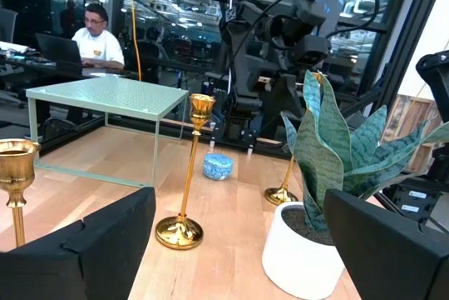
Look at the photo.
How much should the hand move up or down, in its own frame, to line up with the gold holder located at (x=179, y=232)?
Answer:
Down by 17.1 cm
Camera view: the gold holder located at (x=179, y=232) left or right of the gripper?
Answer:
Left
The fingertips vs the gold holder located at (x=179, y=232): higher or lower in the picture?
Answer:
Higher
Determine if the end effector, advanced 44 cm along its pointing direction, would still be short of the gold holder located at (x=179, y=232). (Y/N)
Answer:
N
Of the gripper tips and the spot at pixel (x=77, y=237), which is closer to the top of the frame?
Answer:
The gripper tips
